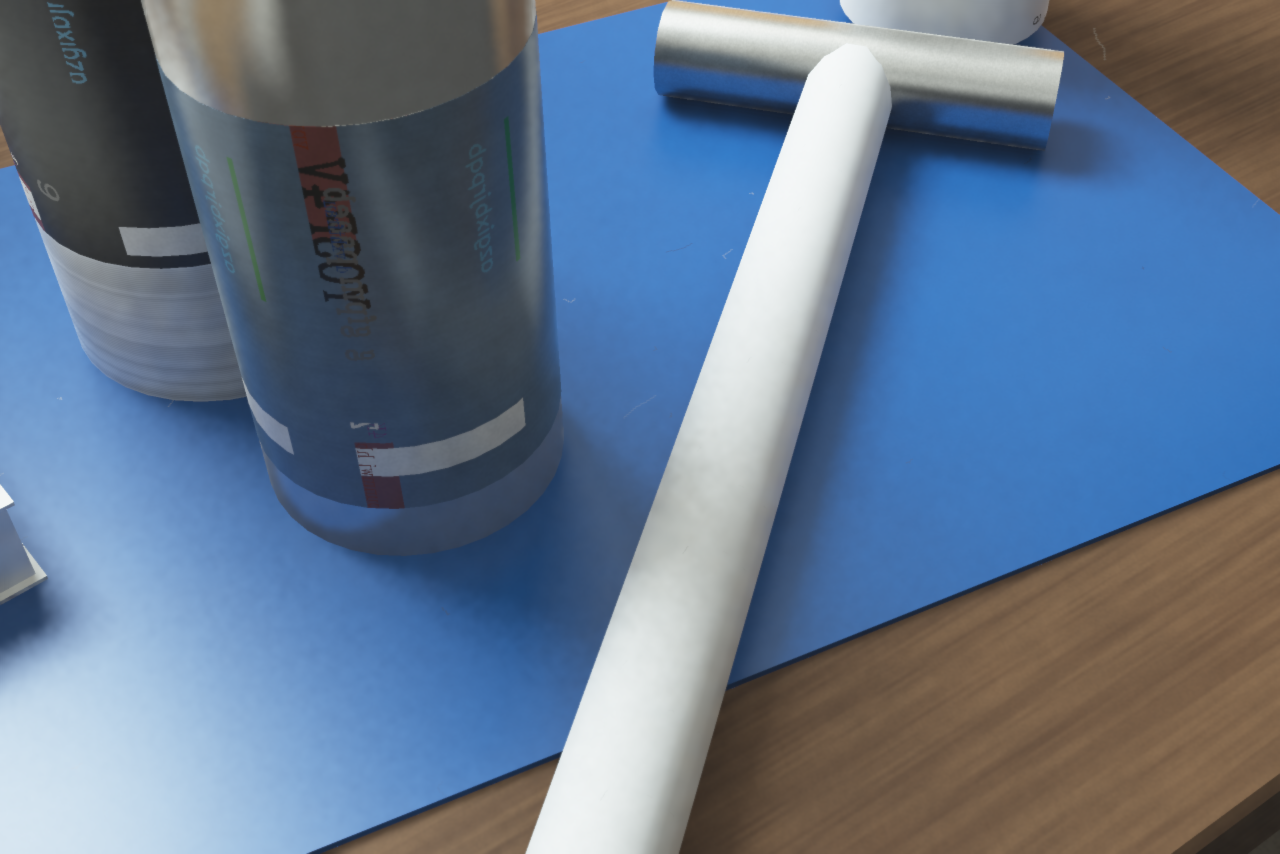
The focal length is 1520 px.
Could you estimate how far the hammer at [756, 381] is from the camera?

I'd estimate 32.2 cm.

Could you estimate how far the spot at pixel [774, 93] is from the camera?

I'd estimate 42.4 cm.

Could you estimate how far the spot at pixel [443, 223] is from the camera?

I'd estimate 26.6 cm.

